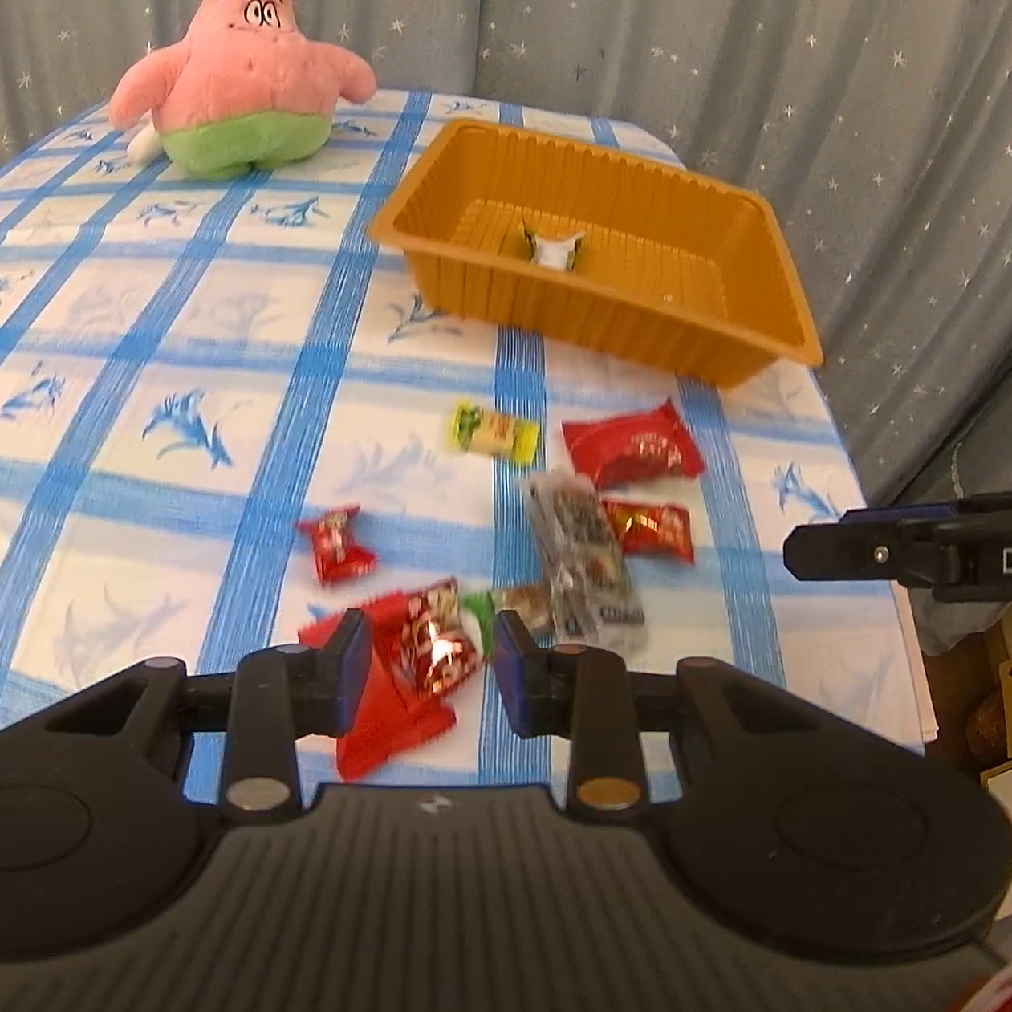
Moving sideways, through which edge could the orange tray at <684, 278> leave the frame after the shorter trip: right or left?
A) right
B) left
A
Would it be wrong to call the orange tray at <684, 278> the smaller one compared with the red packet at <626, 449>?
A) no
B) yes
B
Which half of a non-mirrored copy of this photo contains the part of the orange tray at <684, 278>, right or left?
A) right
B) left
A
